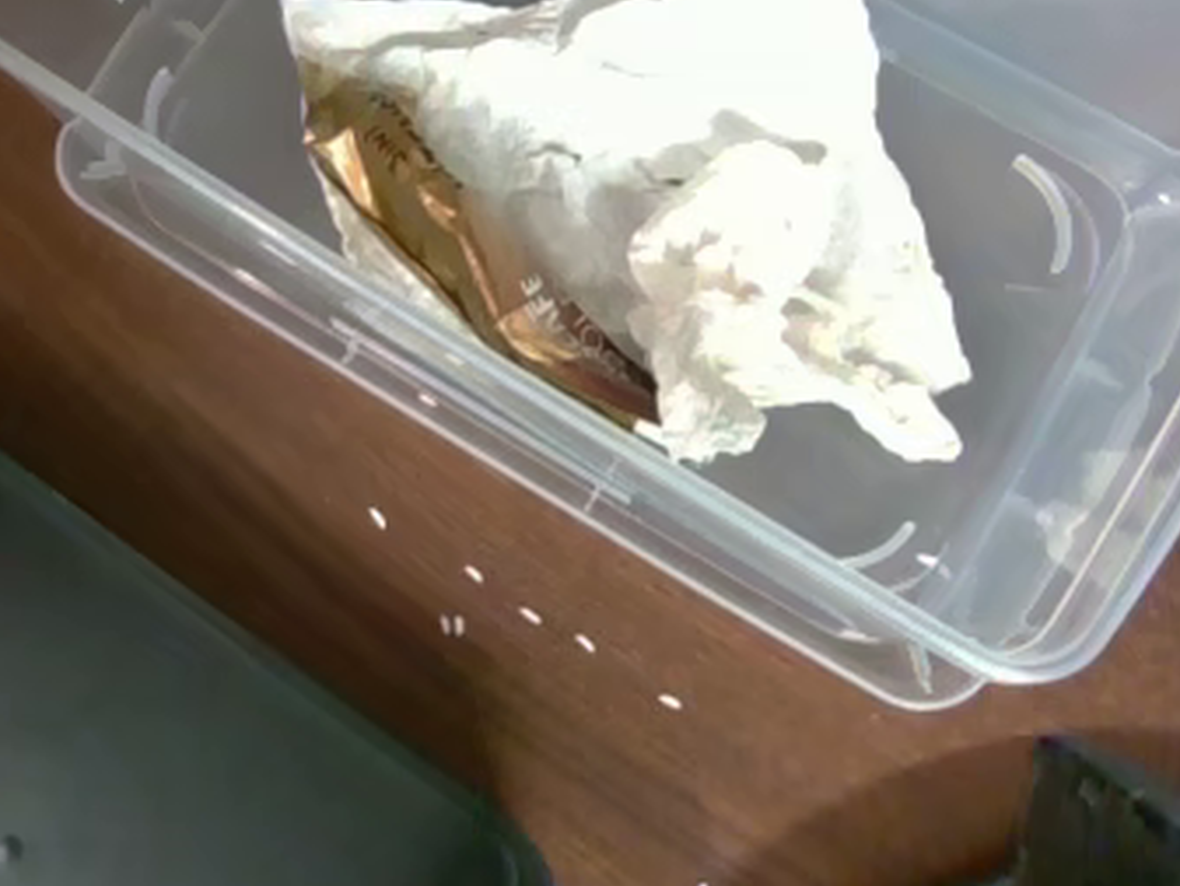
> Set the gripper width for the brown wrapper located at column 383, row 173: how wide is it? Answer in cm.
Roughly 2.5 centimeters
> Estimate how far from the lens the brown wrapper located at column 383, row 173 is. Answer in cm.
Roughly 33.8 centimeters
